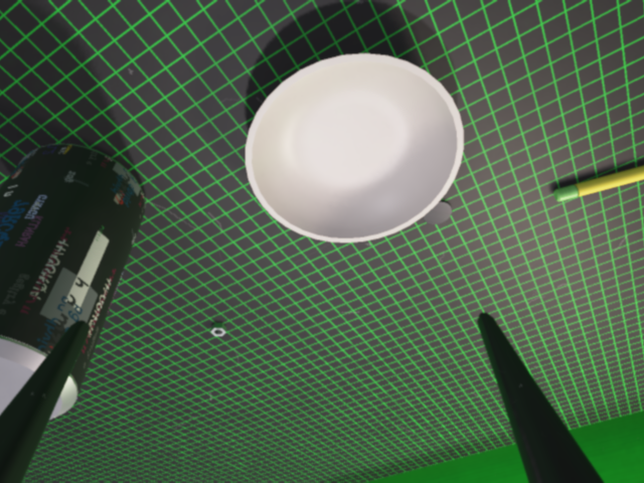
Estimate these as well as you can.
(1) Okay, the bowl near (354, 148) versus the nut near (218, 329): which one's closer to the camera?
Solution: bowl
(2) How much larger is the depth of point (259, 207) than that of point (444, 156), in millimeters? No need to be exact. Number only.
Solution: 38
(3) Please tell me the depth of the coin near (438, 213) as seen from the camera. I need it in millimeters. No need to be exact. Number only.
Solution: 275
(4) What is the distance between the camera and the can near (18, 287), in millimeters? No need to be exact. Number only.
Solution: 163
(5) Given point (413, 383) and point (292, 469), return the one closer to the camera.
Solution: point (413, 383)
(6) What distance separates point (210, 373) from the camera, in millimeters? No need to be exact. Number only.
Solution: 387
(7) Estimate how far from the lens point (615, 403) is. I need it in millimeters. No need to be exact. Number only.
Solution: 464
